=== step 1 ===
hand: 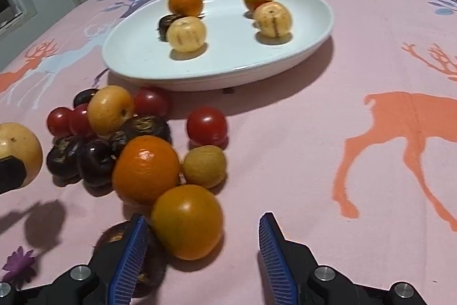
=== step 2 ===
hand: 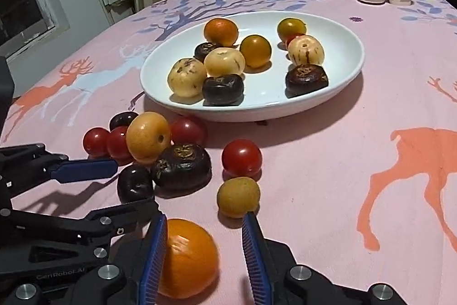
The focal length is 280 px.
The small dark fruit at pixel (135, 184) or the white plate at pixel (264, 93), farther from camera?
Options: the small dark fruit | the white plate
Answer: the white plate
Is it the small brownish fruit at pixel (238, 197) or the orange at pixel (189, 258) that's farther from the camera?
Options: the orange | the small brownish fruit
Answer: the small brownish fruit
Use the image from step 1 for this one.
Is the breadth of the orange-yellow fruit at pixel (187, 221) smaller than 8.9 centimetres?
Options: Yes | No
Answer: Yes
